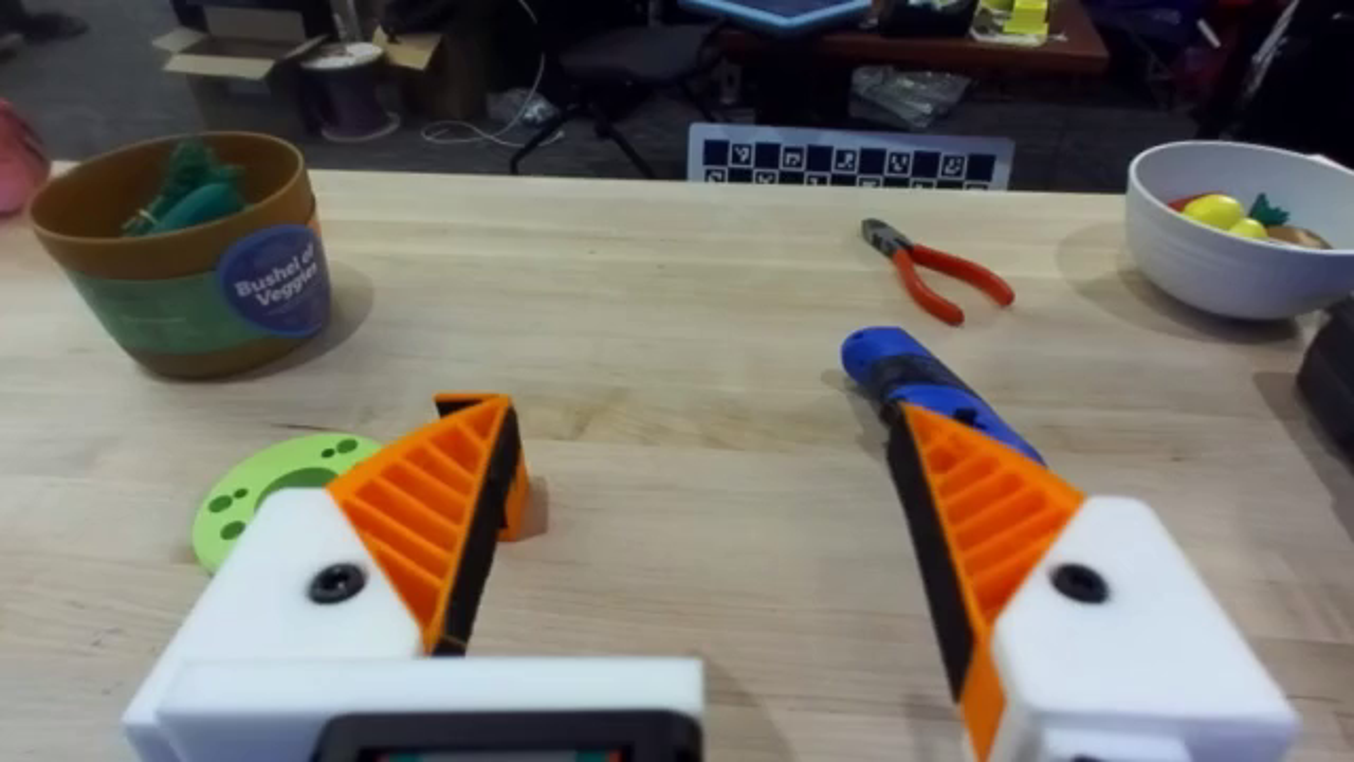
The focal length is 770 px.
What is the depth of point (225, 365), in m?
0.444
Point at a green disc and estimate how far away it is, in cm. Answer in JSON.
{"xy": [303, 462], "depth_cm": 36.9}
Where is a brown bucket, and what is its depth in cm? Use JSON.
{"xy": [204, 295], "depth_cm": 40.8}
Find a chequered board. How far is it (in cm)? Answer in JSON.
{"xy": [735, 151], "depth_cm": 156.8}
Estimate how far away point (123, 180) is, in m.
0.469
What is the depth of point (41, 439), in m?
0.413
